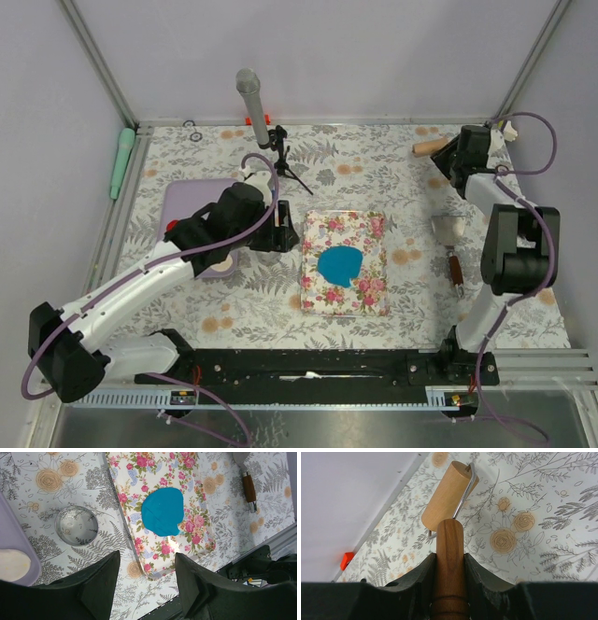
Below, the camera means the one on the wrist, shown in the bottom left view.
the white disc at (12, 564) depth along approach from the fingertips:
4 centimetres.
